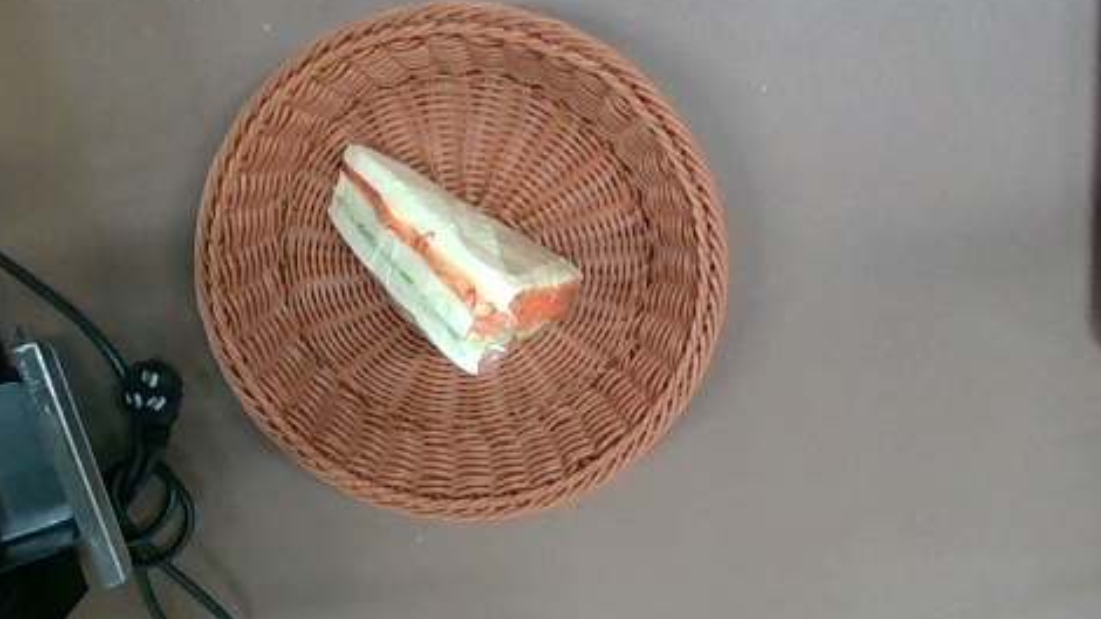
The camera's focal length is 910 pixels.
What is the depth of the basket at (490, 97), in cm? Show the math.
Real span: about 28.8 cm
Opposite edges: (197, 259), (725, 259)
Apparent span = 725 - 197 = 528 px
Depth = focal length * real span / apparent span = 910 * 28.8 / 528 = 49.6 cm
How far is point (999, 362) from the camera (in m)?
0.56
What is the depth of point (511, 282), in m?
0.43
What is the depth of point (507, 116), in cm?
51.5
